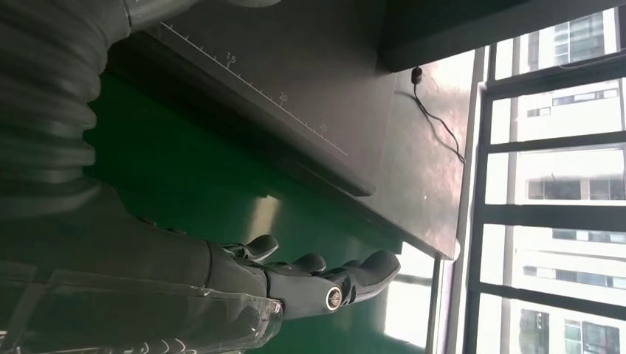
(1) Find the depth of the point at (175,38). Report lengths in mm. Just the number.
Solution: 182
(2) For this image, determine the depth of the point at (331,153). Report lengths in mm. Just the number.
Solution: 278
(3) In terms of distance from the camera, by what margin does the point at (325,51) exceed the point at (140,46) (mm)? Just the number.
Solution: 102
(4) Could you check if the point at (511,21) is closer to the camera than 500 millimeters? (Y/N)
Solution: Y.
(5) What's the depth to the point at (171,38) (mm)? Just the number.
Solution: 181
(6) Tell me the distance from the camera to the point at (433,290). Report lengths in mm. Just the number.
Solution: 613
